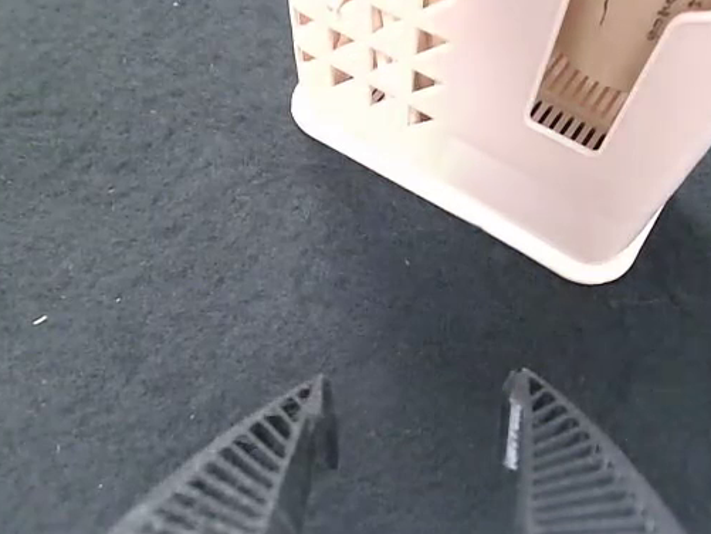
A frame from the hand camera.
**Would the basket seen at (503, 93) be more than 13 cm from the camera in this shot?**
yep

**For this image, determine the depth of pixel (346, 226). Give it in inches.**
8.8 in

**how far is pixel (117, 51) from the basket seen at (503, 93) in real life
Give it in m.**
0.151 m

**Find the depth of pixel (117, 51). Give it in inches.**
9.9 in

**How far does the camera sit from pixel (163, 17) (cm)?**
26.0 cm

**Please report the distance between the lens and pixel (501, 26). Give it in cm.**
16.3 cm

